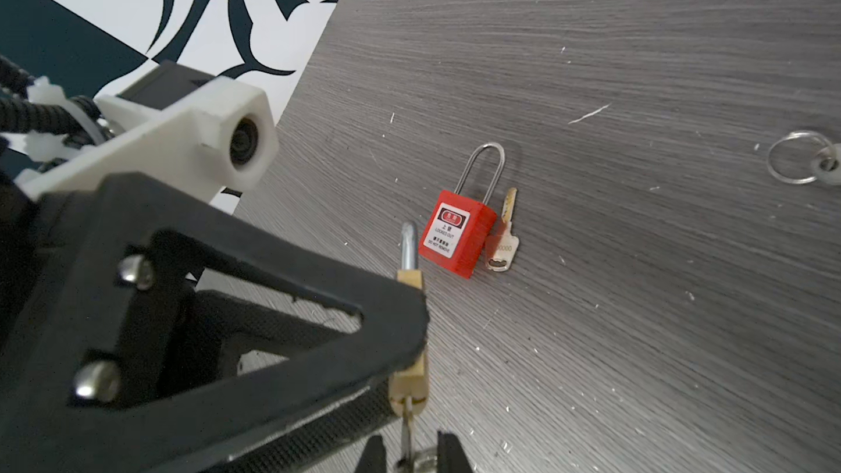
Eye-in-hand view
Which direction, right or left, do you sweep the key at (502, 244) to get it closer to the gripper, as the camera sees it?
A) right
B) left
B)

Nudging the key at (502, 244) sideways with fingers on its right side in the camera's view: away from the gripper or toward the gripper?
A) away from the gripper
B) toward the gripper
B)

